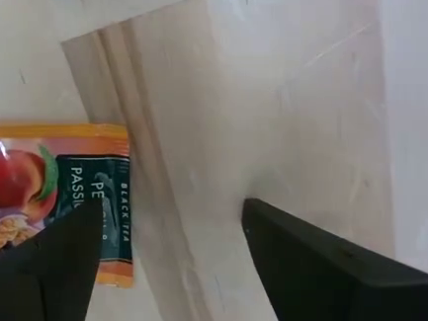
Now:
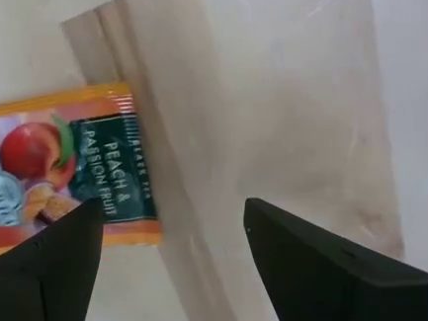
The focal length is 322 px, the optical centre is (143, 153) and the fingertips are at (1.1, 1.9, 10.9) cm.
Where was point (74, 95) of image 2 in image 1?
[65, 128]
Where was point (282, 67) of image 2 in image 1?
[289, 107]
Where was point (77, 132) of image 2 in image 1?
[63, 167]
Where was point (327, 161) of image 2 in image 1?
[328, 203]
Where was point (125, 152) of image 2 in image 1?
[110, 194]
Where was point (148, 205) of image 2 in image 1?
[125, 248]
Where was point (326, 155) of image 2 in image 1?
[327, 197]
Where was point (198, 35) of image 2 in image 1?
[206, 69]
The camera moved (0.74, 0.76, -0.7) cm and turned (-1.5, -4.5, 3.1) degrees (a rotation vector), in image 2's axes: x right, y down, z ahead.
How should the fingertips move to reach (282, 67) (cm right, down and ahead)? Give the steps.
In image 1: (289, 107)
Lens distortion: small
Corrected for the turn = (289, 107) rotated by (1.5, 4.5, -3.1) degrees = (318, 87)
Parallax in x = 318 - 282 = 36 px
Pixels from centre = 318 - 143 = 175 px
Depth = (focal length * move right - pixels from centre * move ahead) / parallax = (322 * 0.74 - 175 * (-0.7)) / 36 = (238.28 - (-122.5)) / 36 = 360.78 / 36 = 10.0 cm
Right of the camera = (x - centre x) * depth / focal length = (282 - 143) * 10.0 / 322 = 4.3 cm
Down from the camera = (y - centre y) * depth / focal length = (67 - 153) * 10.0 / 322 = -2.7 cm
From the fingertips = (right, down, depth) - fingertips = (4.3, -2.7, 10.0) - (1.1, 1.9, 10.9) = (3.2, -4.6, -0.9) cm
Between the fingers? no
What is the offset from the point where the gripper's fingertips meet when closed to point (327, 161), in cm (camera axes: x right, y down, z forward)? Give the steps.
In image 1: (328, 203)
Lens distortion: small
Corrected for the turn = (328, 203) rotated by (1.5, 4.5, -3.1) degrees = (365, 185)
Parallax in x = 365 - 327 = 38 px
Pixels from centre = 365 - 143 = 222 px
Depth = (focal length * move right - pixels from centre * move ahead) / parallax = (322 * 0.74 - 222 * (-0.7)) / 38 = (238.28 - (-155.4)) / 38 = 393.68 / 38 = 10.4 cm
Right of the camera = (x - centre x) * depth / focal length = (327 - 143) * 10.4 / 322 = 5.9 cm
Down from the camera = (y - centre y) * depth / focal length = (161 - 153) * 10.4 / 322 = 0.3 cm
From the fingertips = (right, down, depth) - fingertips = (5.9, 0.3, 10.4) - (1.1, 1.9, 10.9) = (4.8, -1.6, -0.5) cm
Between the fingers? maybe
